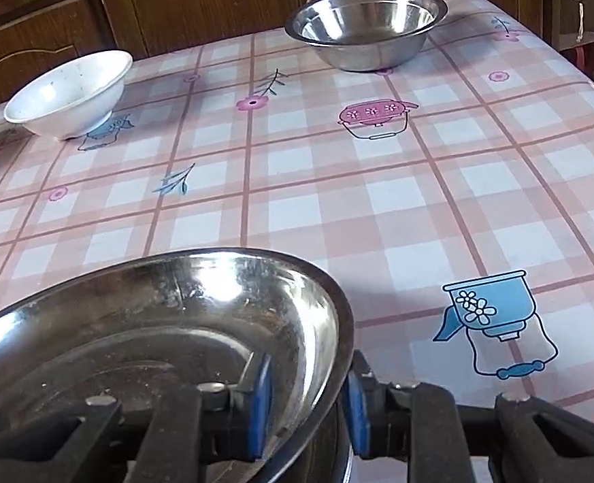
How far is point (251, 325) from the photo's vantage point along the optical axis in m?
0.194

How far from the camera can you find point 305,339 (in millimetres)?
168

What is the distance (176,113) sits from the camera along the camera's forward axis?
0.486 metres

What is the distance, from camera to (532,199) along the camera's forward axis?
0.972 feet

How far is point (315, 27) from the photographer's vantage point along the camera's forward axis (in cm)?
52.1

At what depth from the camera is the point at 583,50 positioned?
926 mm

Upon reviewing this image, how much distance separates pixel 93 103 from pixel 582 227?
42.9cm

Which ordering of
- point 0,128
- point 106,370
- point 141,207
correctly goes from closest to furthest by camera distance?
point 106,370, point 141,207, point 0,128

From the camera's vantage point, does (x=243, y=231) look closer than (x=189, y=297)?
No

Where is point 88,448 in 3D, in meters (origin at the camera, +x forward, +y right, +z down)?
(0.071, -0.033, 0.033)

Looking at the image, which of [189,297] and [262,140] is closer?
[189,297]

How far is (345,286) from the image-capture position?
0.275 metres

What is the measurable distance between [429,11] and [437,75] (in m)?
0.089

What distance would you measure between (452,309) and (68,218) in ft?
0.990

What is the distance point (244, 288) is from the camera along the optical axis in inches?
8.00

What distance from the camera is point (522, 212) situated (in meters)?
0.290

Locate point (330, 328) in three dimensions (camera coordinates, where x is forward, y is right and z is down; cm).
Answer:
(15.6, 1.0, 2.7)

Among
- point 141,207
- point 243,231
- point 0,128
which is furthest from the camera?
point 0,128

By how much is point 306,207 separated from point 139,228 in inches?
4.79

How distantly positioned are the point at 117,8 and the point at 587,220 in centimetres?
76.3

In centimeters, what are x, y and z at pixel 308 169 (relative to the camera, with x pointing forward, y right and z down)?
(36.8, 0.8, -5.2)

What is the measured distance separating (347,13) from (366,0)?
0.030 meters
